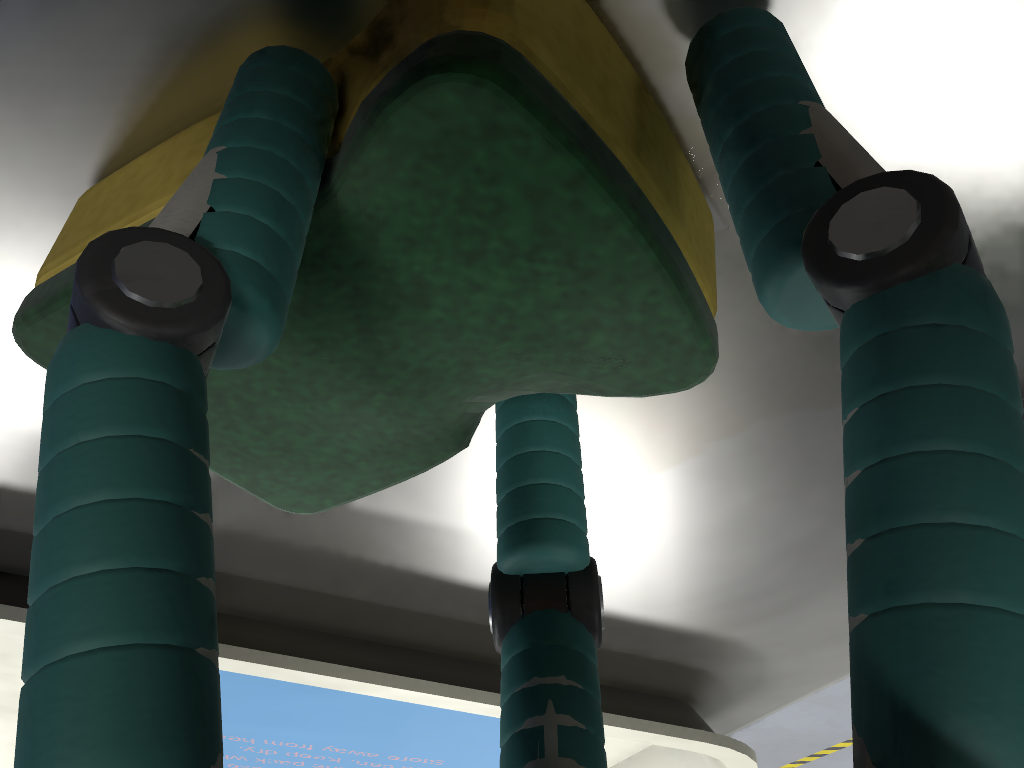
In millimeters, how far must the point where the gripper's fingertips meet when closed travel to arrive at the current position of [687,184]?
26

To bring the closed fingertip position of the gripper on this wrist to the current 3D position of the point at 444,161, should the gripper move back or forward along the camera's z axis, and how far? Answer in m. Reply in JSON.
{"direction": "back", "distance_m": 0.025}

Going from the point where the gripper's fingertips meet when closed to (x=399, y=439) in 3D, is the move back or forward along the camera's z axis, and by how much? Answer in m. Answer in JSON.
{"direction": "forward", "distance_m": 0.022}

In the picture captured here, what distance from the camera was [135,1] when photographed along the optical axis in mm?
124

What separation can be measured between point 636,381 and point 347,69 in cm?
6.2

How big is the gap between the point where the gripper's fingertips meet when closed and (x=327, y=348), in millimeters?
34

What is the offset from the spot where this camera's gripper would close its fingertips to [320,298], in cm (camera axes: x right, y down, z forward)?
(-2.8, 1.2, -0.5)

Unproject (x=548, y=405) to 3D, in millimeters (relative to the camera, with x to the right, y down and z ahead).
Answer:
(6, 3, 143)

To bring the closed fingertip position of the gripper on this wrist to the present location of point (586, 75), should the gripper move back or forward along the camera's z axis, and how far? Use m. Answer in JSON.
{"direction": "back", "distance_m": 0.019}

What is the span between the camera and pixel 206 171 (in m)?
0.10

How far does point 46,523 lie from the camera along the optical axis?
0.231 feet

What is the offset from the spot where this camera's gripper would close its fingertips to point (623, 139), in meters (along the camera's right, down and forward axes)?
(0.013, -0.007, -0.016)

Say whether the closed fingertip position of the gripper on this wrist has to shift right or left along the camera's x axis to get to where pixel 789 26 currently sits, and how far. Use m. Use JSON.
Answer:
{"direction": "right", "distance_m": 0.037}

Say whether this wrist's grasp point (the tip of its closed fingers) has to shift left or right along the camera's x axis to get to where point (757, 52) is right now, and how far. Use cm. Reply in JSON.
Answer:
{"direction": "right", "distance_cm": 2.8}

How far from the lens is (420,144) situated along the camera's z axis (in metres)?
0.10

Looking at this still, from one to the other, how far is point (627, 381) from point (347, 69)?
61 millimetres

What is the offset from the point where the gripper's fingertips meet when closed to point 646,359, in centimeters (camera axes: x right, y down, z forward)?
(1.8, 2.0, 0.1)

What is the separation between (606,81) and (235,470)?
95mm

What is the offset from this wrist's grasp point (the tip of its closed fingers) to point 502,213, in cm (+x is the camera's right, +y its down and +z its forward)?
(-0.2, 0.3, -1.9)

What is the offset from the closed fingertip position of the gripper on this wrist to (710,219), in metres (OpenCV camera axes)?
(0.030, -0.003, 0.014)
